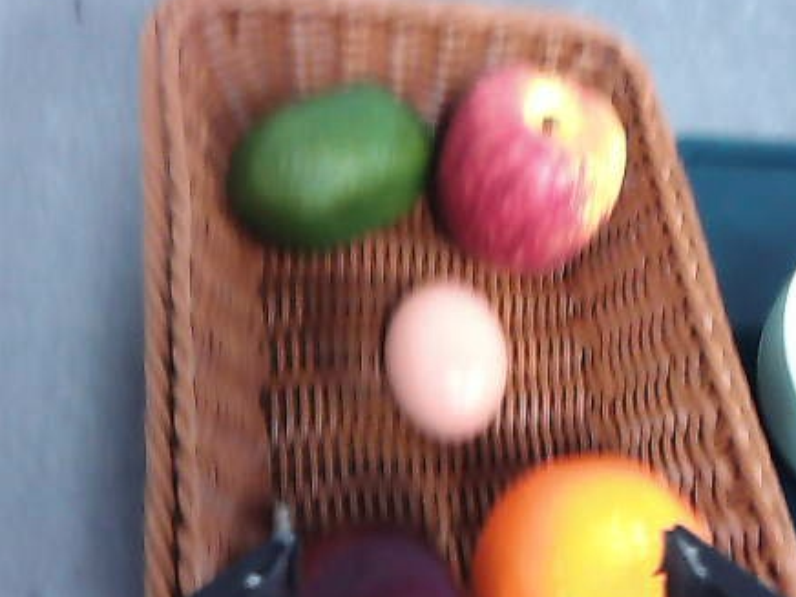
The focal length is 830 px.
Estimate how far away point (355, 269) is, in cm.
33.1
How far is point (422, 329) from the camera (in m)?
0.29
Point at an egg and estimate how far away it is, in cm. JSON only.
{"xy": [448, 364], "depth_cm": 28.4}
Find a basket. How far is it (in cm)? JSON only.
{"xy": [269, 406], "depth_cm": 29.8}
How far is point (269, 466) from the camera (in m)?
0.29
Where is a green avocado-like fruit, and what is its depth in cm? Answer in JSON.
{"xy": [329, 168], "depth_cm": 28.6}
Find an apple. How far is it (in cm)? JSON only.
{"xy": [532, 163], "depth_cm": 29.1}
